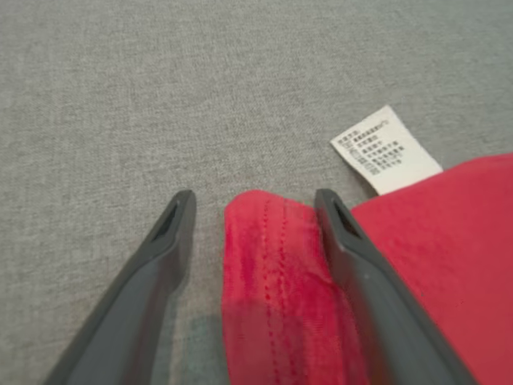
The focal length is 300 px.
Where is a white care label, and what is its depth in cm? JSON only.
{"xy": [386, 149], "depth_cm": 11.3}
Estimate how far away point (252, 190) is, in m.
0.101
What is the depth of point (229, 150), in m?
0.112
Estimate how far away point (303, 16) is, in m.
0.163
